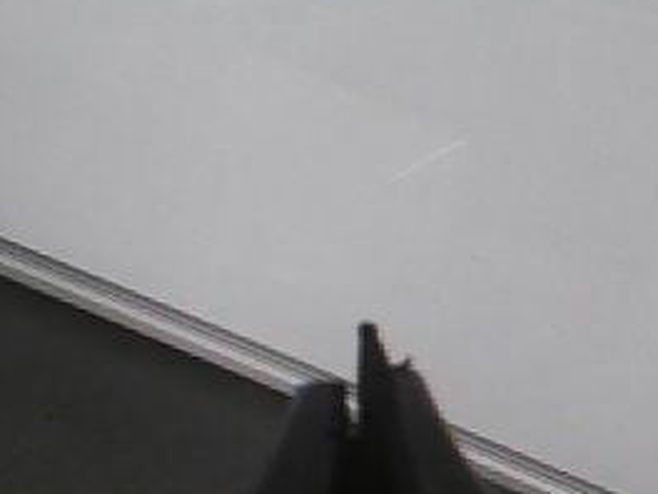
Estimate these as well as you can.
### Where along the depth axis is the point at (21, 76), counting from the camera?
Estimated at 46.8 centimetres.

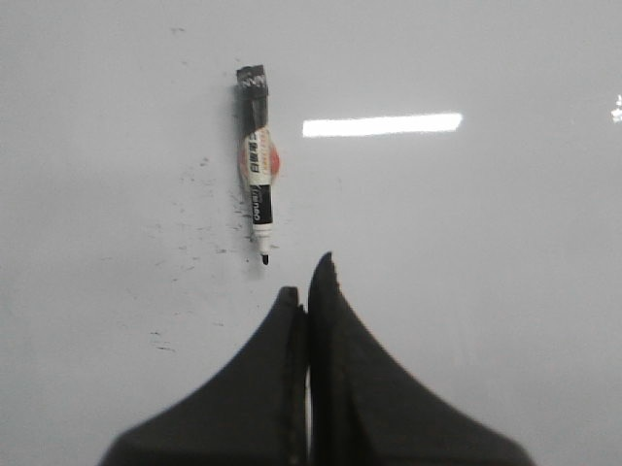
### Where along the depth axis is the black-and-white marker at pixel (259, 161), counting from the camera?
Estimated at 32.9 centimetres.

